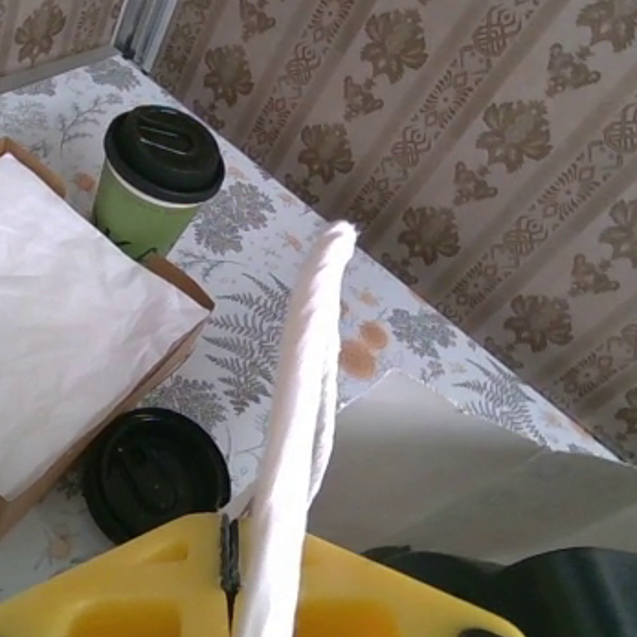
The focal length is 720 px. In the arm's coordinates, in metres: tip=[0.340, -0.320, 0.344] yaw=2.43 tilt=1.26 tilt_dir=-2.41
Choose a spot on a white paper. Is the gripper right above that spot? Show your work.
White paper: pixel (35, 327)
Spot straight below the gripper: (229, 552)
Error right in the image ≈ -0.020 m
Error up in the image ≈ 0.263 m
Image right, in the arm's axes = (cos(yaw), sin(yaw)) = (cos(2.43), sin(2.43)) = (-0.757, 0.653)
Image up, in the arm's axes = (-sin(yaw), cos(yaw)) = (-0.653, -0.757)
Move = error right × image right + error up × image up = -0.020 × (-0.757, 0.653) + 0.263 × (-0.653, -0.757) = (-0.157, -0.212) m
Target = tip + move = (0.340, -0.320) + (-0.157, -0.212) = (0.183, -0.532) m
Distance to move = √((-0.157)² + (-0.212)²) = 0.264 m
Lined up (within 0.02 m)? 0.264 ≥ 0.02, so no
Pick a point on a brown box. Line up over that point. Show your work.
Brown box: pixel (17, 502)
Spot straight below the gripper: (229, 552)
Error right in the image ≈ -0.008 m
Error up in the image ≈ 0.145 m
Image right, in the arm's axes = (cos(yaw), sin(yaw)) = (cos(2.43), sin(2.43)) = (-0.757, 0.653)
Image up, in the arm's axes = (-sin(yaw), cos(yaw)) = (-0.653, -0.757)
Move = error right × image right + error up × image up = -0.008 × (-0.757, 0.653) + 0.145 × (-0.653, -0.757) = (-0.089, -0.115) m
Target = tip + move = (0.340, -0.320) + (-0.089, -0.115) = (0.251, -0.435) m
Distance to move = √((-0.089)² + (-0.115)²) = 0.145 m
Lined up before the move (within 0.02 m)? 0.145 ≥ 0.02, so no
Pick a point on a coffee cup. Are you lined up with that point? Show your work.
Coffee cup: pixel (155, 189)
Spot straight below the gripper: (229, 552)
Error right in the image ≈ 0.034 m, after correcting for the viewing angle (in raw pixels, the point is left of the landing spot)
Error up in the image ≈ 0.348 m
Image right, in the arm's axes = (cos(yaw), sin(yaw)) = (cos(2.43), sin(2.43)) = (-0.757, 0.653)
Image up, in the arm's axes = (-sin(yaw), cos(yaw)) = (-0.653, -0.757)
Move = error right × image right + error up × image up = 0.034 × (-0.757, 0.653) + 0.348 × (-0.653, -0.757) = (-0.253, -0.241) m
Target = tip + move = (0.340, -0.320) + (-0.253, -0.241) = (0.087, -0.561) m
Distance to move = √((-0.253)² + (-0.241)²) = 0.349 m
Lined up (within 0.02 m)? 0.349 ≥ 0.02, so no
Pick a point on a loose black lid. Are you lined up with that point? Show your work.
Loose black lid: pixel (155, 474)
Spot straight below the gripper: (229, 552)
Error right in the image ≈ 0.073 m, after correcting for the viewing angle (in raw pixels, the point is left of the landing spot)
Error up in the image ≈ 0.194 m
Image right, in the arm's axes = (cos(yaw), sin(yaw)) = (cos(2.43), sin(2.43)) = (-0.757, 0.653)
Image up, in the arm's axes = (-sin(yaw), cos(yaw)) = (-0.653, -0.757)
Move = error right × image right + error up × image up = 0.073 × (-0.757, 0.653) + 0.194 × (-0.653, -0.757) = (-0.182, -0.099) m
Target = tip + move = (0.340, -0.320) + (-0.182, -0.099) = (0.158, -0.419) m
Distance to move = √((-0.182)² + (-0.099)²) = 0.207 m
Lined up (within 0.02 m)? 0.207 ≥ 0.02, so no
